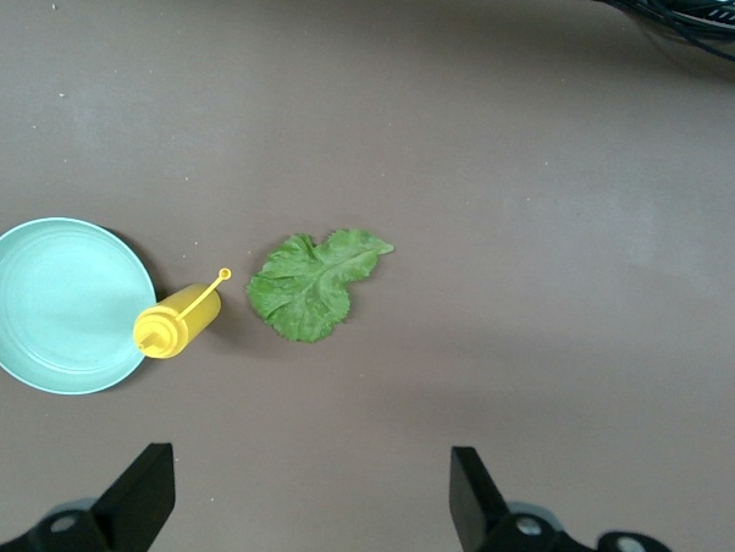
| the yellow squeeze bottle at (166, 326) lateral side relative to the gripper | Left. |
| forward reach from fingertips to the yellow squeeze bottle at (166, 326) | 235 mm. |
